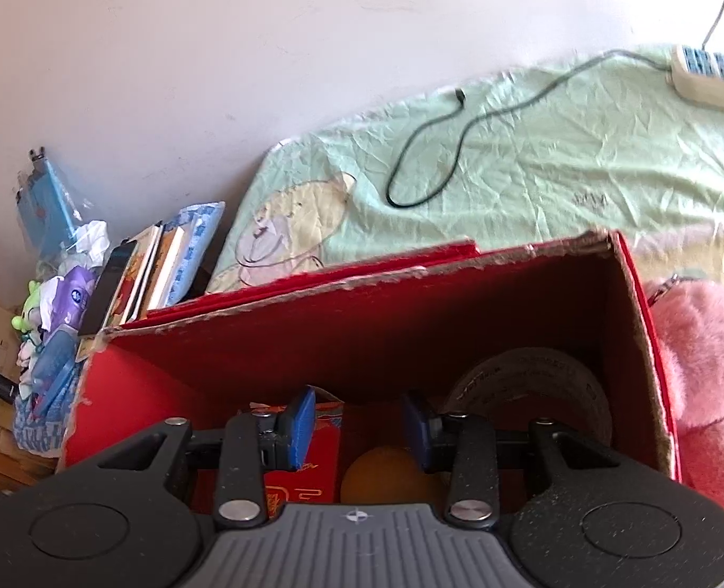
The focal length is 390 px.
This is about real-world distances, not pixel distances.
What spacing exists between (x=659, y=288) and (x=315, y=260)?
0.299m

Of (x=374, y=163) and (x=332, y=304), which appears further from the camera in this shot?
(x=374, y=163)

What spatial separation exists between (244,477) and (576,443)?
6.9 cm

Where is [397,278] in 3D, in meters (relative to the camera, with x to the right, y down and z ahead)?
(0.013, -0.006, 0.146)

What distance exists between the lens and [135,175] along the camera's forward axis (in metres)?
0.642

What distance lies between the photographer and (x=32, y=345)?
666 mm

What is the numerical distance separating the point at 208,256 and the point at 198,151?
7.19 inches

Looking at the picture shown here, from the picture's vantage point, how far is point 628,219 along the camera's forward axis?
24.8 centimetres

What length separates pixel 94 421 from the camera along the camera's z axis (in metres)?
0.206

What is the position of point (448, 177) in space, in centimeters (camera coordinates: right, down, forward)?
(8.2, -11.2, 36.0)

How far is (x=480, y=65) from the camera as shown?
43.1 centimetres

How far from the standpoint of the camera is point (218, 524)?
0.052 m

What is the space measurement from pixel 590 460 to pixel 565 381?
4.78 inches

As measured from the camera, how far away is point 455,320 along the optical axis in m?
0.165

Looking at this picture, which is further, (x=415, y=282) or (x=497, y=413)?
(x=497, y=413)

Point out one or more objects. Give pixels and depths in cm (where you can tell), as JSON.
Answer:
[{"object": "pink plush toy", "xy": [702, 379]}, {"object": "power strip", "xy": [713, 70]}, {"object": "orange gourd", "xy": [385, 477], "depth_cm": 17.5}, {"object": "black cable", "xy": [447, 179]}, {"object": "open red cardboard box", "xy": [411, 320], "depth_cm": 16.8}, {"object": "green sheet", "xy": [570, 157], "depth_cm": 30.8}]

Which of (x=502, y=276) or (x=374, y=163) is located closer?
(x=502, y=276)

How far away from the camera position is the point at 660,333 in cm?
10.7
